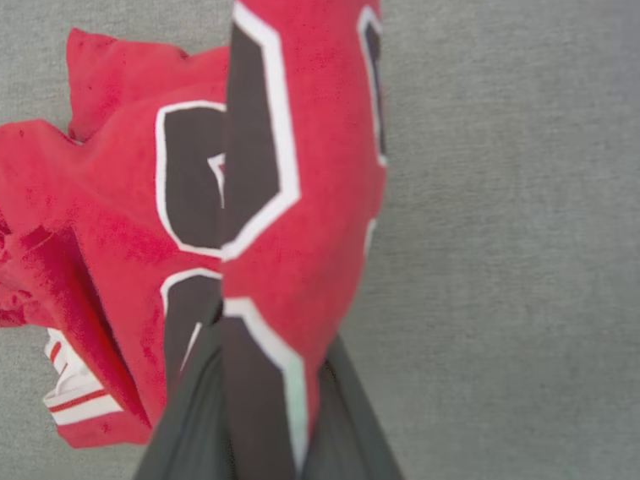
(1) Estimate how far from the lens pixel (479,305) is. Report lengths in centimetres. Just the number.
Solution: 18.7
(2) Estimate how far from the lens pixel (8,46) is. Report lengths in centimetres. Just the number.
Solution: 20.8
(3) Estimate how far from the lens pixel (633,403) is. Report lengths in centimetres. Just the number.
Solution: 18.3
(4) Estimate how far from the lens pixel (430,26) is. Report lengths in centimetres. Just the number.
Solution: 19.4
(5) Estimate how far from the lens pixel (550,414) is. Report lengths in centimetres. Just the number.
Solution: 18.5
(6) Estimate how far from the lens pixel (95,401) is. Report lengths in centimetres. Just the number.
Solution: 17.9
